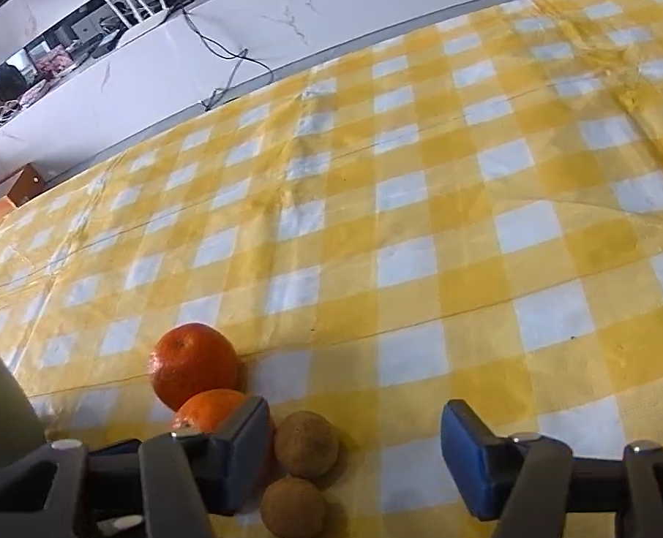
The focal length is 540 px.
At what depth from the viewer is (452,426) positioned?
12.0cm

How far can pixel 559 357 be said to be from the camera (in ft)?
0.65

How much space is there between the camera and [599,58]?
0.32 m

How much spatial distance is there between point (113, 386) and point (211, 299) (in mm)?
79

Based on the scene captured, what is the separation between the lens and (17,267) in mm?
488

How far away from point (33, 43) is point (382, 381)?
2.24 m

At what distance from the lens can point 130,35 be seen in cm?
162.7

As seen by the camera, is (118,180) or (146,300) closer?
(146,300)

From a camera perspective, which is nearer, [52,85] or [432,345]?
[432,345]

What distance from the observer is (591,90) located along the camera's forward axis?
11.90 inches

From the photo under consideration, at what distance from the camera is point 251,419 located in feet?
0.40

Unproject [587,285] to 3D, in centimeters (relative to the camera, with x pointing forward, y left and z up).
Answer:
(21.3, -10.7, -0.7)

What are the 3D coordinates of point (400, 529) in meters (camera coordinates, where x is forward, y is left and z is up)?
(0.181, -0.024, -0.094)

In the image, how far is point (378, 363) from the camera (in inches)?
9.29

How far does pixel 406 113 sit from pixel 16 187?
1.93 metres

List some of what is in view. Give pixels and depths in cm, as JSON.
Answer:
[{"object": "oranges", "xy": [191, 363], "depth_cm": 24.0}, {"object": "brown fruits", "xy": [306, 443], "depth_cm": 20.0}]

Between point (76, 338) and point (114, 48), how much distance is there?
1.58 meters
